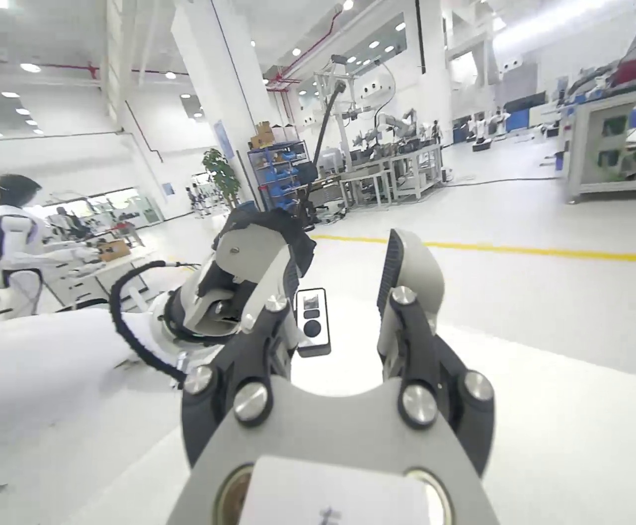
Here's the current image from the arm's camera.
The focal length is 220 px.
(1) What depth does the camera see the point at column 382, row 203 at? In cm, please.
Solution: Approximately 411.0 centimeters.
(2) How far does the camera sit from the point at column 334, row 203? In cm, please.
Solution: Approximately 443.4 centimeters.
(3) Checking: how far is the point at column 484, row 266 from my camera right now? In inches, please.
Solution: Approximately 68.0 inches.
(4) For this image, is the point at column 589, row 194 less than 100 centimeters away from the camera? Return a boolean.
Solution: False
